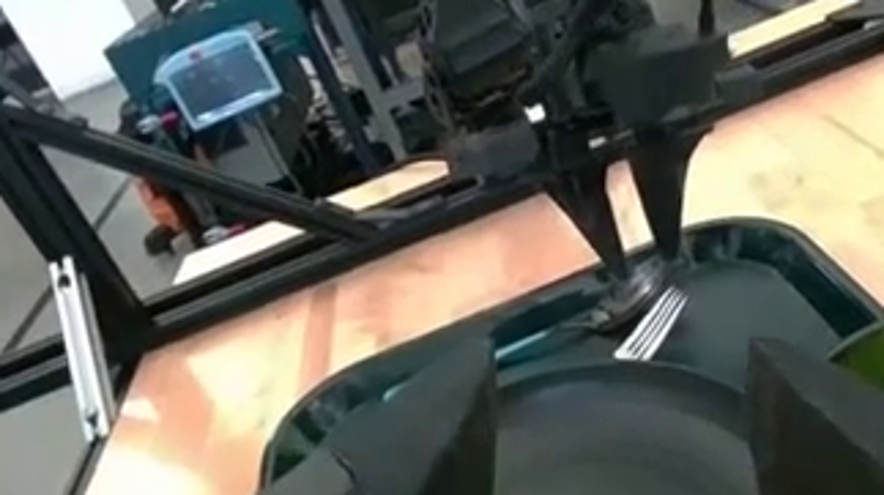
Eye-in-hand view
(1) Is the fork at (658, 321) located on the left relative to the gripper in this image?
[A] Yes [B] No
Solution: [B] No
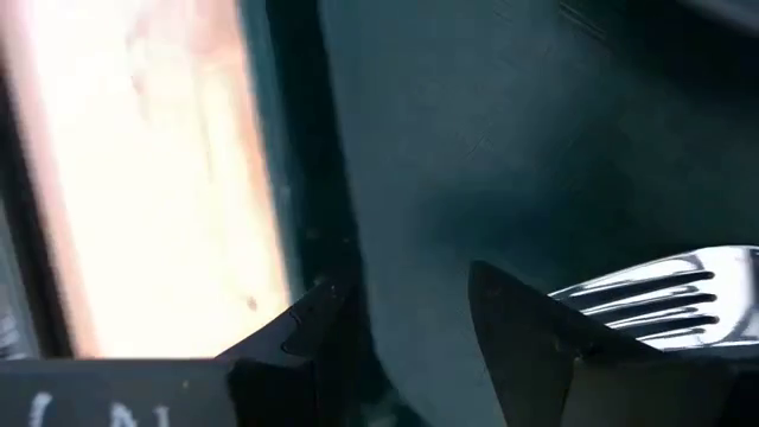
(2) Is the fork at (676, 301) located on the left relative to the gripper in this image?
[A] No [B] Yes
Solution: [A] No
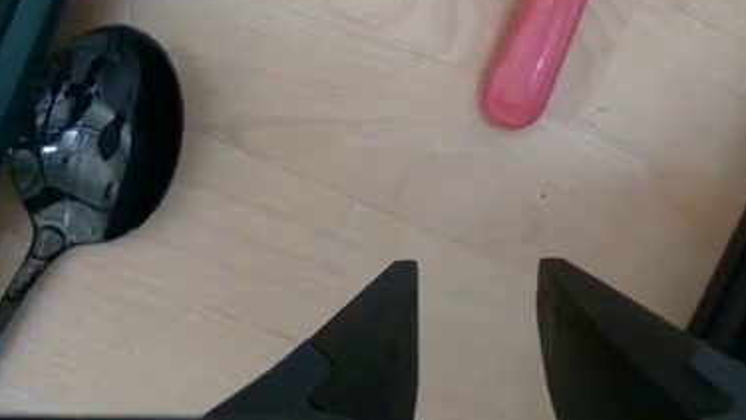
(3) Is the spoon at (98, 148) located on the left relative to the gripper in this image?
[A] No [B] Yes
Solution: [B] Yes
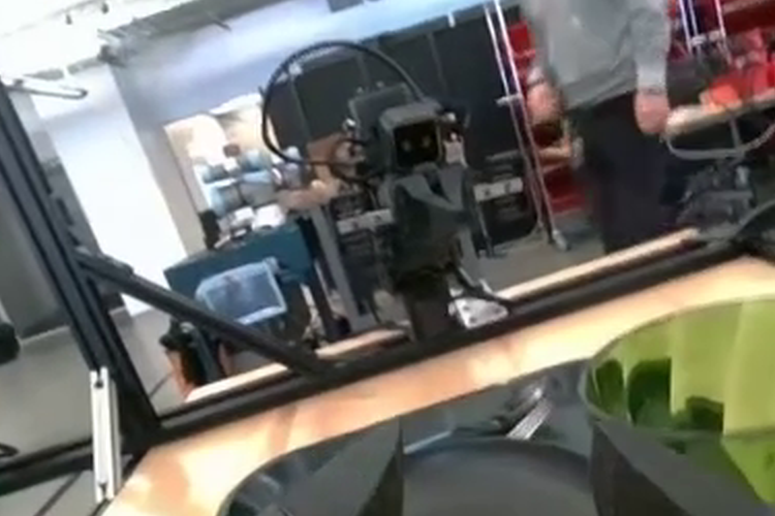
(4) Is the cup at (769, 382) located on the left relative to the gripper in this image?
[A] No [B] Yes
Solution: [A] No
